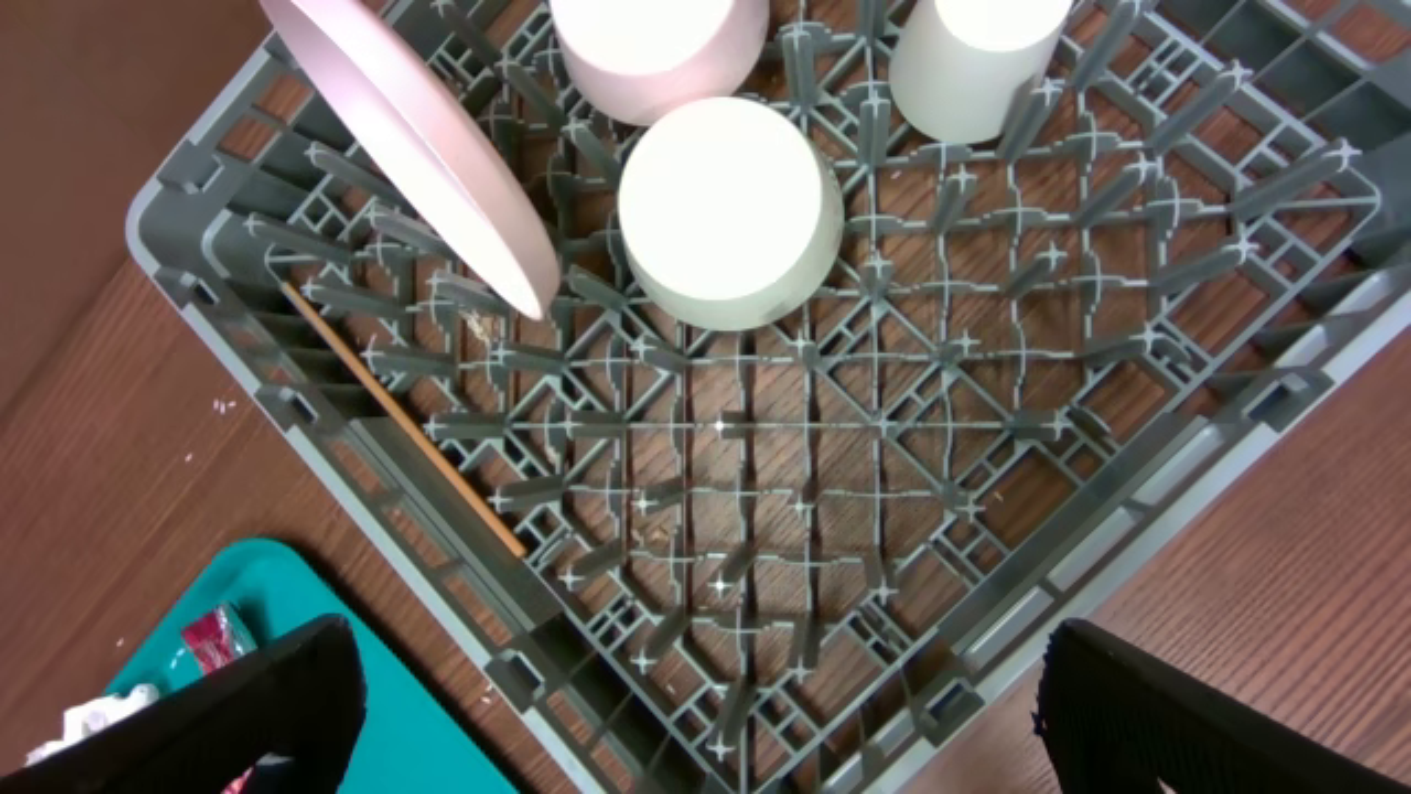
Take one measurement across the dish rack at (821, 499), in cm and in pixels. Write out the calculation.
True size: about 48.9 cm
Edges: (252, 395), (1326, 395)
Size in the image = 1326 - 252 = 1074 px
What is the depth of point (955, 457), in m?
0.40
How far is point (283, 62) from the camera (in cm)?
38.9
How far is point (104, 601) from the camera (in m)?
0.51
